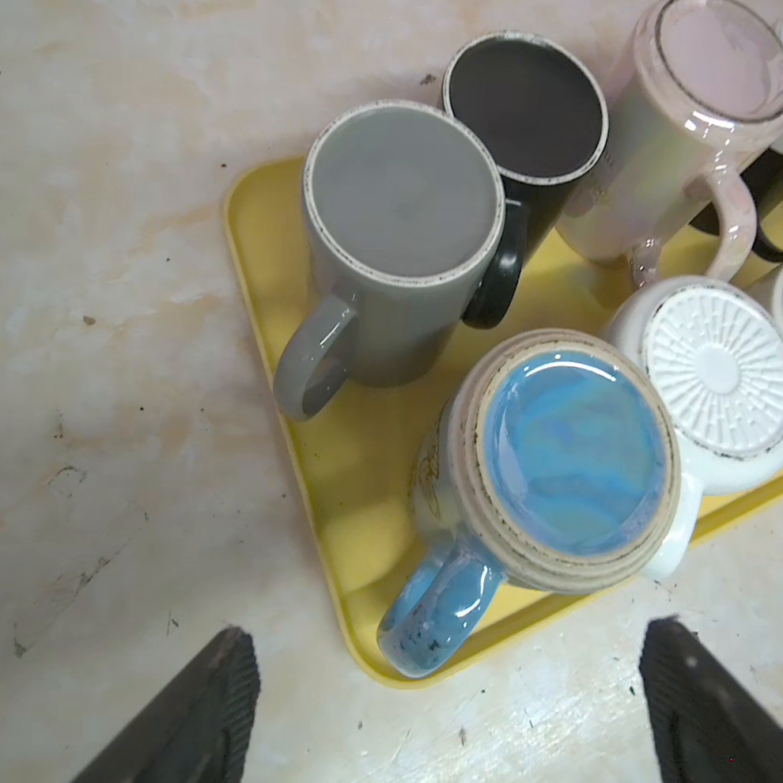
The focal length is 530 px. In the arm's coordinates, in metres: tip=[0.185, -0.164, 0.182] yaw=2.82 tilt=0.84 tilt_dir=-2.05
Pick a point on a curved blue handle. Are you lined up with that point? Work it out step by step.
Curved blue handle: at (434, 613)
Spot straight below the gripper: (397, 622)
Gap right in the image ≈ 0.011 m
Gap up in the image ≈ 0.003 m
Image right, in the arm's axes = (cos(yaw), sin(yaw)) = (cos(2.82), sin(2.82)) = (-0.949, 0.316)
Image up, in the arm's axes = (-sin(yaw), cos(yaw)) = (-0.316, -0.949)
Move = gap right * image right + gap up * image up = 0.011 * (-0.949, 0.316) + 0.003 * (-0.316, -0.949) = (-0.011, 0.001) m
Goal = tip + move = (0.185, -0.164) + (-0.011, 0.001) = (0.174, -0.163) m
Distance to move = sqrt((-0.011)^2 + 0.001^2) = 0.011 m
Lined up (within 0.02 m)? 0.011 < 0.02, so yes
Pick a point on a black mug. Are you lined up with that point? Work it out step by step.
Black mug: at (524, 96)
Spot straight below the gripper: (397, 622)
Gap right in the image ≈ 0.053 m
Gap up in the image ≈ 0.206 m
Image right, in the arm's axes = (cos(yaw), sin(yaw)) = (cos(2.82), sin(2.82)) = (-0.949, 0.316)
Image up, in the arm's axes = (-sin(yaw), cos(yaw)) = (-0.316, -0.949)
Move = gap right * image right + gap up * image up = 0.053 * (-0.949, 0.316) + 0.206 * (-0.316, -0.949) = (-0.115, -0.179) m
Goal = tip + move = (0.185, -0.164) + (-0.115, -0.179) = (0.070, -0.343) m
Distance to move = sqrt((-0.115)^2 + (-0.179)^2) = 0.213 m
Lined up (within 0.02 m)? 0.213 >= 0.02, so no
